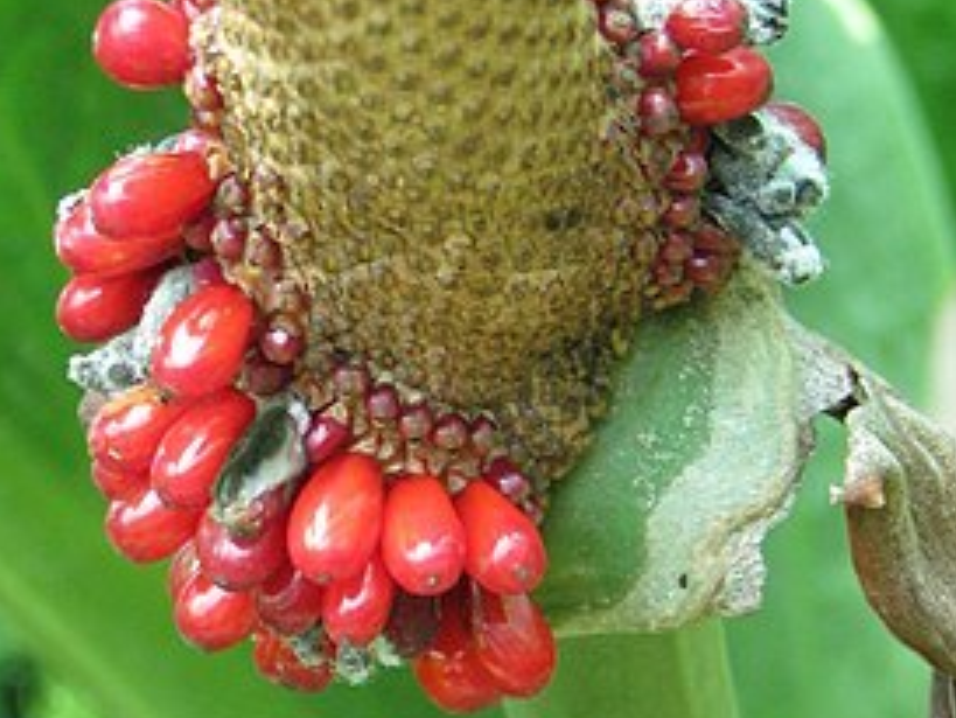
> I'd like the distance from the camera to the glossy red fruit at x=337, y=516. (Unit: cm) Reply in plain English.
In camera coordinates, the glossy red fruit at x=337, y=516 has a depth of 30.9 centimetres.
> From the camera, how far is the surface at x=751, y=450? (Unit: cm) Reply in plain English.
The surface at x=751, y=450 appears at a camera distance of 31.1 centimetres.
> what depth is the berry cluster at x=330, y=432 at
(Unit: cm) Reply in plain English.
The distance between the lens and the berry cluster at x=330, y=432 is 31.6 centimetres.
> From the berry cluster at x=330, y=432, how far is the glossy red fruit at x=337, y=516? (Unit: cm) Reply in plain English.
Taking depth into account, the berry cluster at x=330, y=432 and the glossy red fruit at x=337, y=516 are 1.0 centimetres apart.
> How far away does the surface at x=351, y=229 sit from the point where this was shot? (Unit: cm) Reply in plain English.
The surface at x=351, y=229 appears at a camera distance of 30.3 centimetres.
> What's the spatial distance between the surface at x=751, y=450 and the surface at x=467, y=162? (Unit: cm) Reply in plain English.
Straight-line distance, the surface at x=751, y=450 to the surface at x=467, y=162: 3.5 centimetres.
